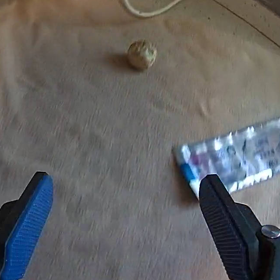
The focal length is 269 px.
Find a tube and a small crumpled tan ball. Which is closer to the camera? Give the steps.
Tube: at (243, 159), depth ≈ 24.6 cm
Small crumpled tan ball: at (143, 54), depth ≈ 27.3 cm
Comparison: 24.6 < 27.3
Closer: tube
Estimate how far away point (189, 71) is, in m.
0.305
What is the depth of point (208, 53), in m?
0.331
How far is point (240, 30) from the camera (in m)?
0.423
